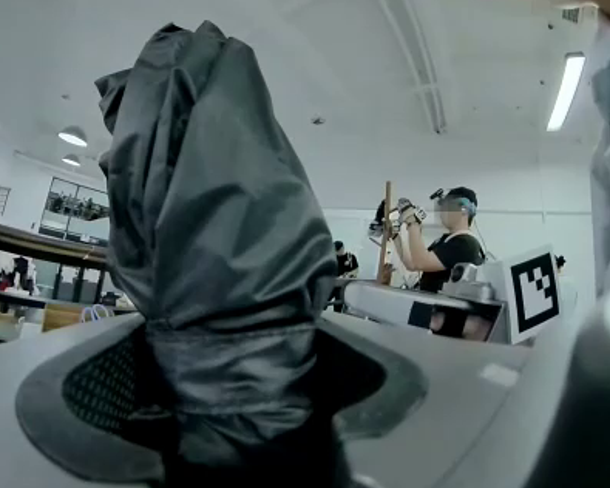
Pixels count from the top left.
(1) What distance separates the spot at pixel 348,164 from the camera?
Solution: Roughly 4361 mm.
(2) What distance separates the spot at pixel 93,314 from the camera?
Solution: Roughly 448 mm.
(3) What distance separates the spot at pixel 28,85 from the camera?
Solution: Roughly 1521 mm.
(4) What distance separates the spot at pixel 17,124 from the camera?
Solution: Roughly 2003 mm.
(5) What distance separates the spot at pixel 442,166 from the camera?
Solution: Roughly 3562 mm.
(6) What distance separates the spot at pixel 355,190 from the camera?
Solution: Roughly 4323 mm.
